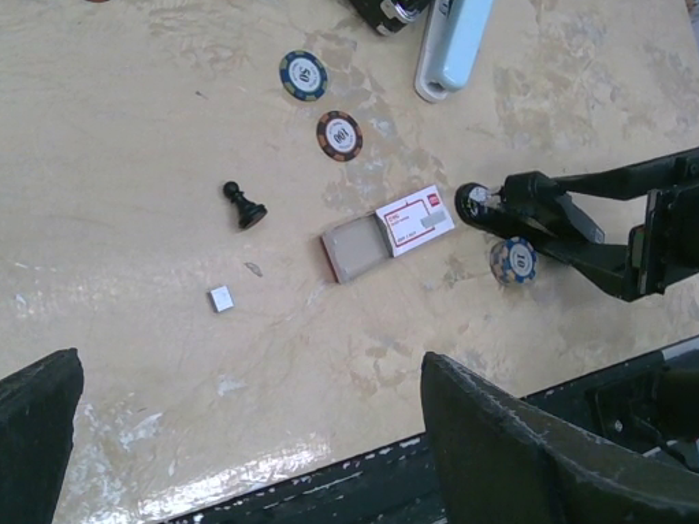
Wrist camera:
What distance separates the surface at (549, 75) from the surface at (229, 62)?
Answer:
0.349 metres
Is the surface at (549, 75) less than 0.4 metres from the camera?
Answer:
No
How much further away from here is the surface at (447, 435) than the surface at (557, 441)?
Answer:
0.036 metres
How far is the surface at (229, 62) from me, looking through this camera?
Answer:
0.409 metres
